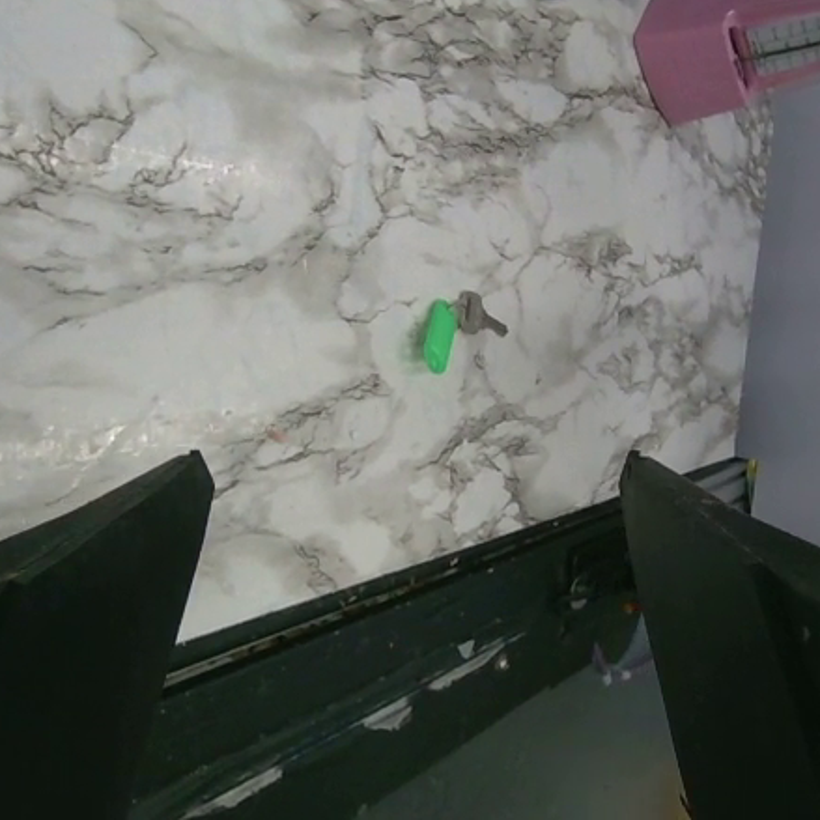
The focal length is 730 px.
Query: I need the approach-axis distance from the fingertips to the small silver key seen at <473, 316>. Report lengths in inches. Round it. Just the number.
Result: 9
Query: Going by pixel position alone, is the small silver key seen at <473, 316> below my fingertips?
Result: nope
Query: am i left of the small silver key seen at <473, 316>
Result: yep
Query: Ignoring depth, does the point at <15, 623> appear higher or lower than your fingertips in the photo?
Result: lower
